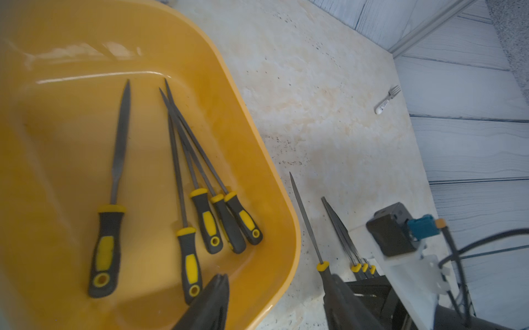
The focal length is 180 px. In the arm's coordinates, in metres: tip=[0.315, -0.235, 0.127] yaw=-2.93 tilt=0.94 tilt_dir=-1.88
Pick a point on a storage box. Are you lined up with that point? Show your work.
Storage box: at (71, 142)
Spot straight below the gripper: (206, 256)
Gap right in the image ~ -0.114 m
Gap up in the image ~ 0.086 m
Image right, in the arm's axes = (cos(yaw), sin(yaw)) = (cos(-2.93), sin(-2.93)) = (-0.978, -0.210)
Image up, in the arm's axes = (-sin(yaw), cos(yaw)) = (0.210, -0.978)
Move = gap right * image right + gap up * image up = -0.114 * (-0.978, -0.210) + 0.086 * (0.210, -0.978) = (0.130, -0.060) m
New position = tip + move = (0.315, -0.235) + (0.130, -0.060) = (0.445, -0.295) m
Length of the move = sqrt(0.130**2 + (-0.060)**2) = 0.143 m
Lined up (within 0.02 m)? 0.143 >= 0.02, so no
